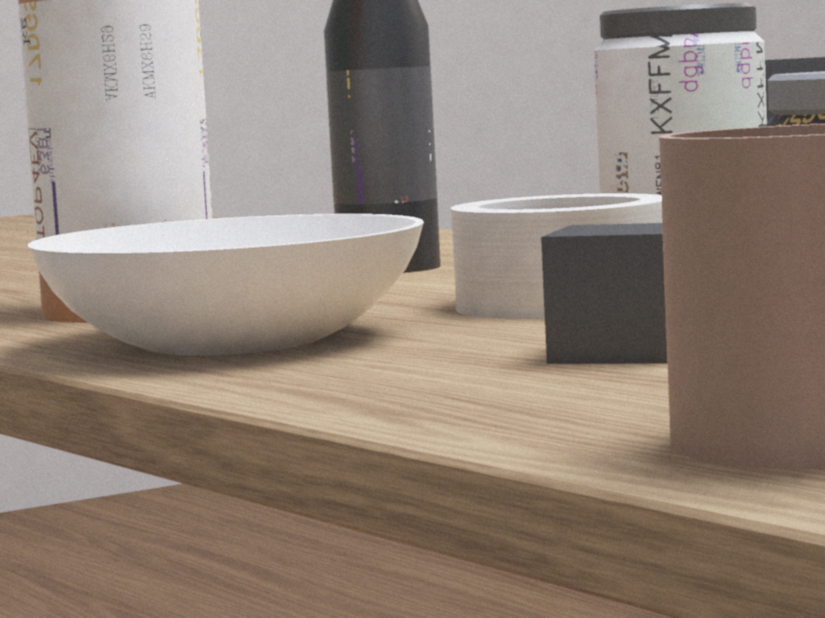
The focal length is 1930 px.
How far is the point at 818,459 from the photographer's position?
1.706ft

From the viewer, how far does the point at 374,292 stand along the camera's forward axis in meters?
0.799

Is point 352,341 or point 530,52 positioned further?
point 530,52

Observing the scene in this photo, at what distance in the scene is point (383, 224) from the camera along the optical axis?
87.2cm

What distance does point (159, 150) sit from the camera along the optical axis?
0.927 metres

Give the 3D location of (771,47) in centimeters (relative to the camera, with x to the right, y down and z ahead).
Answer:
(90.4, -66.1, 485.3)

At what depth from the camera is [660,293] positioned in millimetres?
710

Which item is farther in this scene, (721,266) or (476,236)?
(476,236)

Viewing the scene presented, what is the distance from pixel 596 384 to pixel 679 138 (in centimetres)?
16.2

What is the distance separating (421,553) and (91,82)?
2609 millimetres

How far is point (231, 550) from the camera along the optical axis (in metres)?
3.552

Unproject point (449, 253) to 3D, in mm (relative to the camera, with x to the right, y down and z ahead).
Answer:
(23, -35, 1191)

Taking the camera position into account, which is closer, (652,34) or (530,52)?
(652,34)

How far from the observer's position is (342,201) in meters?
1.091

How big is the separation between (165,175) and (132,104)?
1.48 inches

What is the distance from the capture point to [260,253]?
29.47 inches

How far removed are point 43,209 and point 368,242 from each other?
234mm
